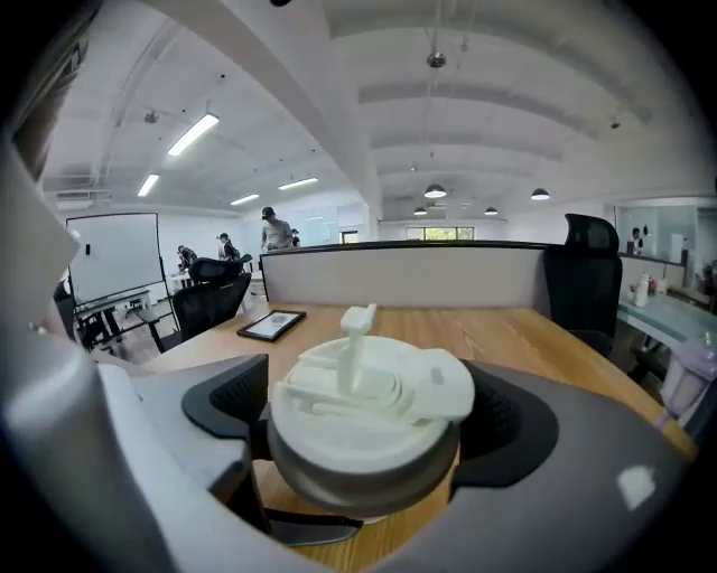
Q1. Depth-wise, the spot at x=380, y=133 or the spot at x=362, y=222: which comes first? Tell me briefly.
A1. The spot at x=380, y=133, by the look of it.

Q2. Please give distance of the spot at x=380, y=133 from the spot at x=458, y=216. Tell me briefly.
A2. 4.48 metres

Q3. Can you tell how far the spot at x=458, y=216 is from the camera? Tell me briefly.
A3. 5.92 metres, roughly.

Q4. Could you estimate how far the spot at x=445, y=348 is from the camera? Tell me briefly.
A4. 0.38 metres or so.

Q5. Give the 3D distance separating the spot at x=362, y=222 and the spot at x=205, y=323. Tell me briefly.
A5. Straight line: 5.49 metres.

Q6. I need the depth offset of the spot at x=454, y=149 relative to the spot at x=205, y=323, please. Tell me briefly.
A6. Roughly 2.81 metres farther from the camera.

